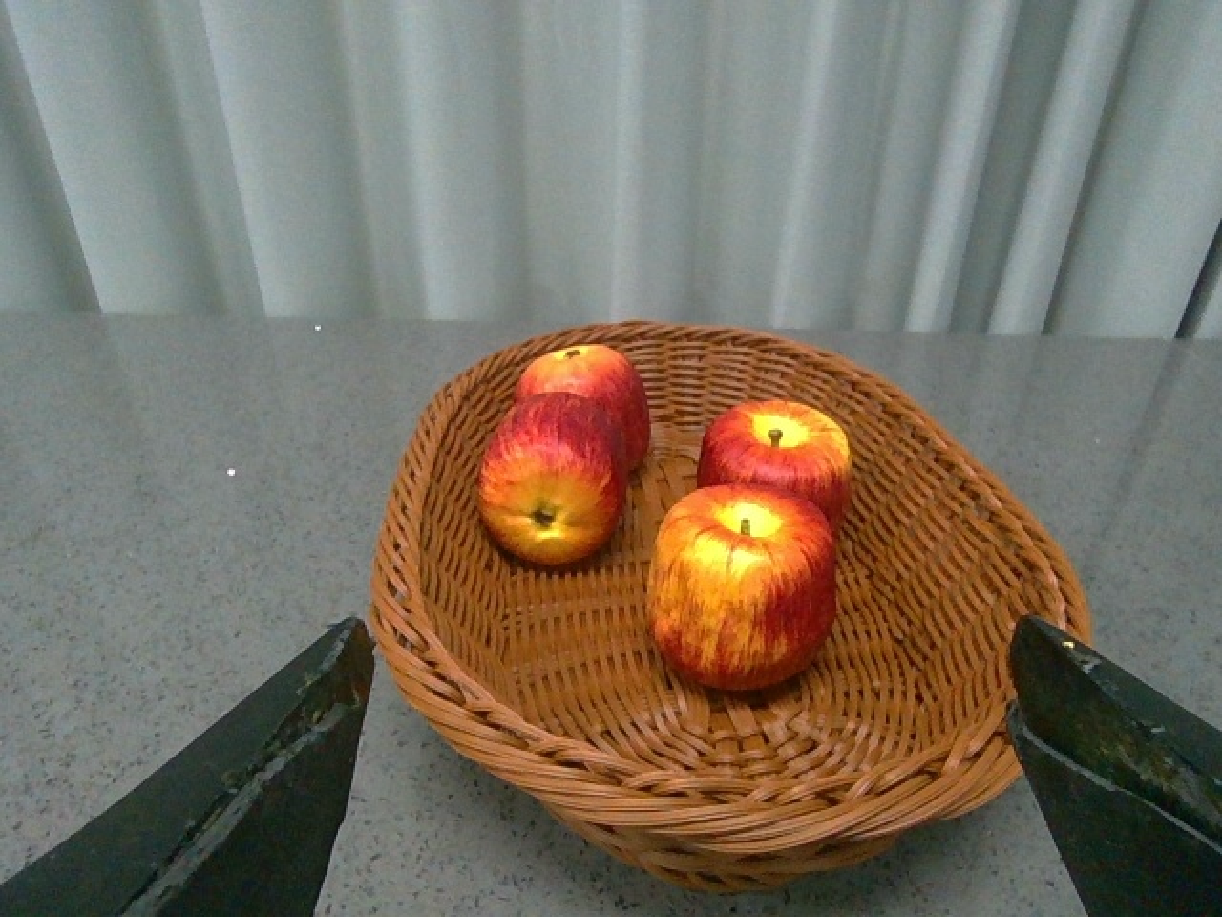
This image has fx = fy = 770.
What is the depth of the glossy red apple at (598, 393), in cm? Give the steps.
Real size ≈ 6.4 cm
Edge pixels: (541, 357), (649, 425)
Size in the image = sqrt((649 - 541)^2 + (425 - 357)^2) = 128 px
Depth = focal length * real size / size in the image = 770 * 6.4 / 128 = 38.5 cm
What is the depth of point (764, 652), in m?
0.25
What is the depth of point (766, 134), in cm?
60.5
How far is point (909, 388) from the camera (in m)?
0.55
